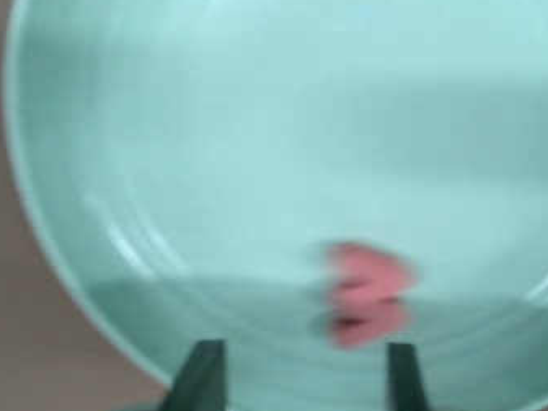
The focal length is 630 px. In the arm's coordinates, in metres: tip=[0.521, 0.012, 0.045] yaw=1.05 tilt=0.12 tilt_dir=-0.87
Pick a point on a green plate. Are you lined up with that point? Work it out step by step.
Green plate: at (402, 5)
Where the gripper would land: (320, 305)
Offset right in the picture ≈ 0.027 m
Offset up in the picture ≈ 0.094 m
Picture right, in the arm's axes = (cos(yaw), sin(yaw)) = (cos(1.05), sin(1.05)) = (0.498, 0.867)
Picture up, in the arm's axes = (-sin(yaw), cos(yaw)) = (-0.867, 0.498)
Move = offset right × picture right + offset up × picture up = 0.027 × (0.498, 0.867) + 0.094 × (-0.867, 0.498) = (-0.068, 0.070) m
Target = tip + move = (0.521, 0.012) + (-0.068, 0.070) = (0.453, 0.082) m
Distance to move = √((-0.068)² + 0.070²) = 0.098 m
Lined up (within 0.02 m)? 0.098 ≥ 0.02, so no
